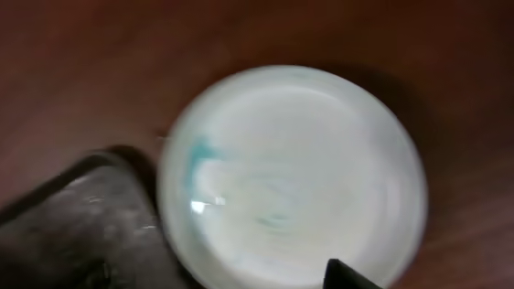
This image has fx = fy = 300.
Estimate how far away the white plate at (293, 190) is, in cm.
23.4
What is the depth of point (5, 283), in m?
0.343
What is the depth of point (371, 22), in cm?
21.7
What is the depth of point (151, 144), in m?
0.278
